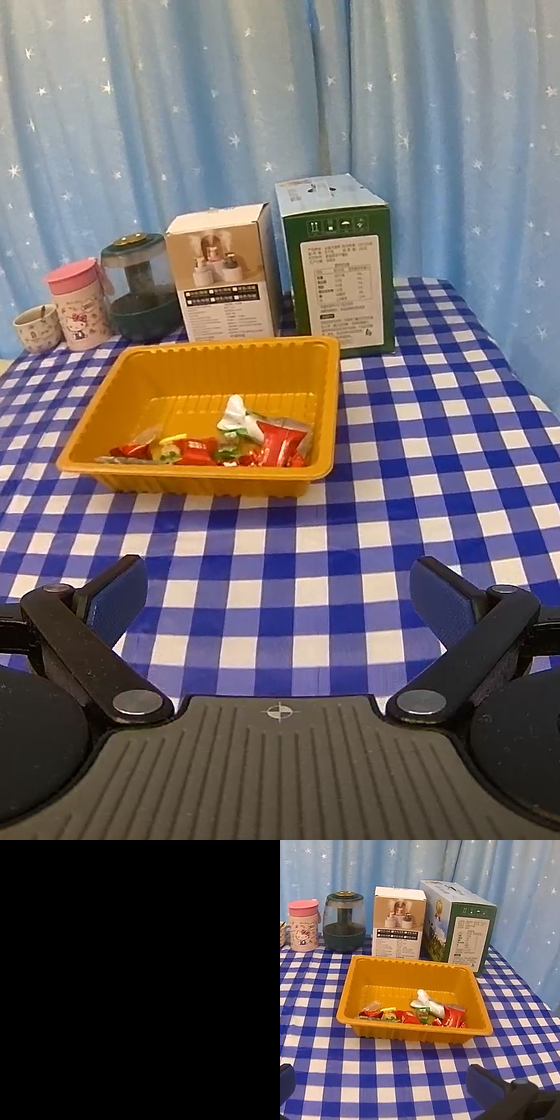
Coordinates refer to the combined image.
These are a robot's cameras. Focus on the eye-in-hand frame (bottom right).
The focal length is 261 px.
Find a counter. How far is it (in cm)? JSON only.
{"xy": [326, 1058], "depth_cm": 43.1}
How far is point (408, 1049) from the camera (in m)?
0.460
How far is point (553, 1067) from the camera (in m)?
0.430
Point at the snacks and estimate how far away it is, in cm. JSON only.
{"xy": [412, 1015], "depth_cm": 48.8}
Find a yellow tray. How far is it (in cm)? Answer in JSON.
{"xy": [354, 978], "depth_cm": 52.6}
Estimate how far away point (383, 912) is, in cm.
63.6
